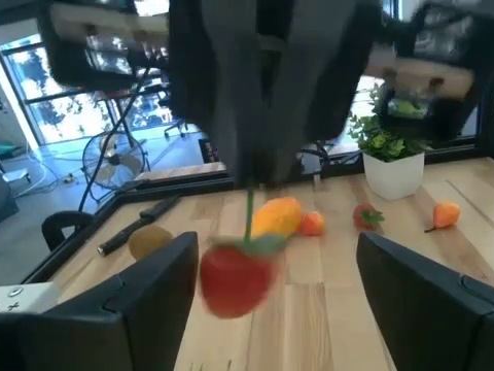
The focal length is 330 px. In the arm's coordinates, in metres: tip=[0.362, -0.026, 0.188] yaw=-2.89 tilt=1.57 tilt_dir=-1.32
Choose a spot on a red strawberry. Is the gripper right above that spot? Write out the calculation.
Red strawberry: pixel (235, 280)
Going straight down, the gripper lands at: (284, 247)
Offset right in the picture ≈ -0.016 m
Offset up in the picture ≈ -0.011 m
Picture right, in the arm's axes = (cos(yaw), sin(yaw)) = (cos(-2.89), sin(-2.89)) = (-0.969, -0.249)
Picture up, in the arm's axes = (-sin(yaw), cos(yaw)) = (0.249, -0.969)
Move = offset right × picture right + offset up × picture up = -0.016 × (-0.969, -0.249) + (-0.011) × (0.249, -0.969) = (0.013, 0.015) m
Goal = tip + move = (0.362, -0.026) + (0.013, 0.015) = (0.375, -0.011) m
Distance to move = √(0.013² + 0.015²) = 0.01985 m
Lined up (within 0.02 m)? 0.01985 < 0.02, so yes
